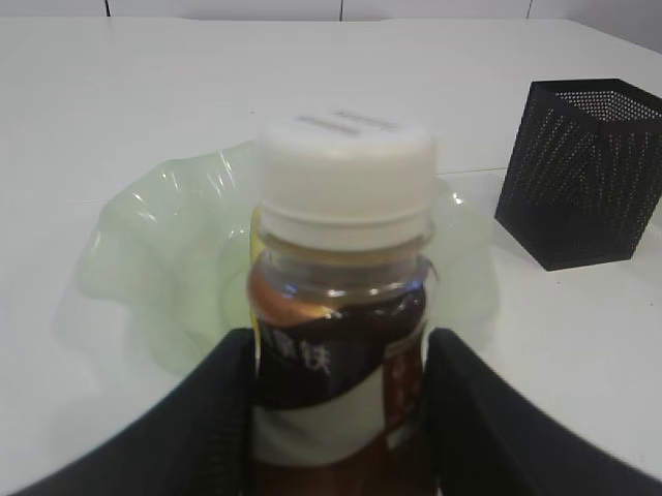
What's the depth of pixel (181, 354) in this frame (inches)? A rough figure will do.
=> about 11 in
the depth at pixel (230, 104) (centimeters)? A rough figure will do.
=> about 57 cm
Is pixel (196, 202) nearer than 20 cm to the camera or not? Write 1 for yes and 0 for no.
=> 0
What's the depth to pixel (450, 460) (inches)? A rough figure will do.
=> about 4 in
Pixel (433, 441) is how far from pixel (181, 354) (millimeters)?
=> about 193 mm
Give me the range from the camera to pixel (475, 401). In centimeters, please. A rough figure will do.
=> about 9 cm
